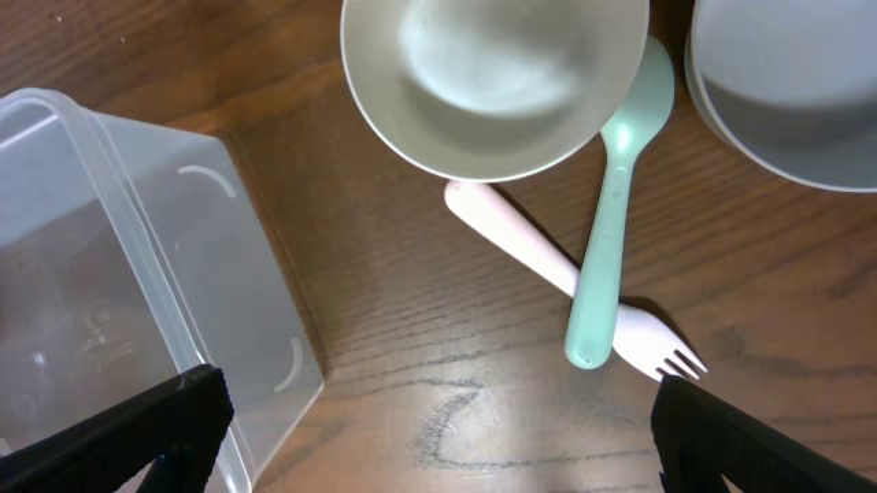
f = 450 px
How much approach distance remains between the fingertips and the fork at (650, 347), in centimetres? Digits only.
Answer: 10.5
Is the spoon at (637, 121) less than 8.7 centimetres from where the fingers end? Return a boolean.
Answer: False
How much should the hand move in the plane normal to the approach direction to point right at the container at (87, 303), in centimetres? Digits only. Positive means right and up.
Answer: [-23.0, -8.5]
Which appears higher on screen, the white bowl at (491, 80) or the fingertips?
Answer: The white bowl at (491, 80)
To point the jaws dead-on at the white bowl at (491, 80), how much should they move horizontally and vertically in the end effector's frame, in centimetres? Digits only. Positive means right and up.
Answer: [2.7, 5.4]
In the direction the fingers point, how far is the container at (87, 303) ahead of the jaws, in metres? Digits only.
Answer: 0.174
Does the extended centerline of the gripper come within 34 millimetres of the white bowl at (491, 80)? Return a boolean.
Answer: False
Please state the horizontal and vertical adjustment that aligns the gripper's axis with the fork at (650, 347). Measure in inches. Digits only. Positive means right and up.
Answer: [4.1, -2.5]
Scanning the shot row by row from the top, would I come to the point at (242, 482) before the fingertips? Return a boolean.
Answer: False
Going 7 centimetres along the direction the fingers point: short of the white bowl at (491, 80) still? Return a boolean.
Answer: True
